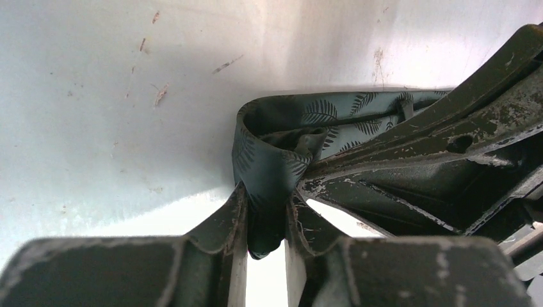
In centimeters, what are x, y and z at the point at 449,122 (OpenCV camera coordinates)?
(7.5, -1.3, 11.6)

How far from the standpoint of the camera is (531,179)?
9.7 centimetres

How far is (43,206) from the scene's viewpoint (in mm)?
104

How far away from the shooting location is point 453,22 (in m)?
0.245

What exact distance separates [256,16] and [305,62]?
0.133 ft

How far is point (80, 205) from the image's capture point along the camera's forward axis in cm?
11.2

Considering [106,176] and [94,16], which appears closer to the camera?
[94,16]

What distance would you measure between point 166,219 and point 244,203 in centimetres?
5.4

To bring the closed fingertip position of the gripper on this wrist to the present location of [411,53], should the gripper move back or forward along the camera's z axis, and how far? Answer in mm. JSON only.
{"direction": "forward", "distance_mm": 72}

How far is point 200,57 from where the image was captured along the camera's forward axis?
11.9 cm

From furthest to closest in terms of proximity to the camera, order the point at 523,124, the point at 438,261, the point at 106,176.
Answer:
the point at 106,176
the point at 523,124
the point at 438,261

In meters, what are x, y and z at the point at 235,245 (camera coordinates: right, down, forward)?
(-0.010, 0.024, 0.072)

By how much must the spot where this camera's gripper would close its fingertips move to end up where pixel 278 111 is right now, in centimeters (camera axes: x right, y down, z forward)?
(0.5, -4.1, 0.2)

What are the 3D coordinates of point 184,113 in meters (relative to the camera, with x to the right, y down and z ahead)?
(-0.040, -0.018, 0.124)

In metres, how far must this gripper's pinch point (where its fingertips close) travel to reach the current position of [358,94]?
0.093

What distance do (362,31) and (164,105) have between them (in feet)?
0.433

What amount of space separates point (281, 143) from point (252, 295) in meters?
0.133

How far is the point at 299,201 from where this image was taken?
4.36 inches

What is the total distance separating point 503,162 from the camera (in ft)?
0.331

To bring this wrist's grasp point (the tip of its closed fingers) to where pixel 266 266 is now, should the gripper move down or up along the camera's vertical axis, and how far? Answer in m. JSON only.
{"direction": "down", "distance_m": 0.068}

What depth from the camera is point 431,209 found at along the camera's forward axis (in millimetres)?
129

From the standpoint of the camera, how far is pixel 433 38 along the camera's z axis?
23.3 cm

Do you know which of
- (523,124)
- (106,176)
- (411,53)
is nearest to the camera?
(523,124)

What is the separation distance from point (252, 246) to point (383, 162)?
0.071 metres

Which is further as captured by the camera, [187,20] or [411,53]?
[411,53]

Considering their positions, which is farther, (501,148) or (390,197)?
(390,197)

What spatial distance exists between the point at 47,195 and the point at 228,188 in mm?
81
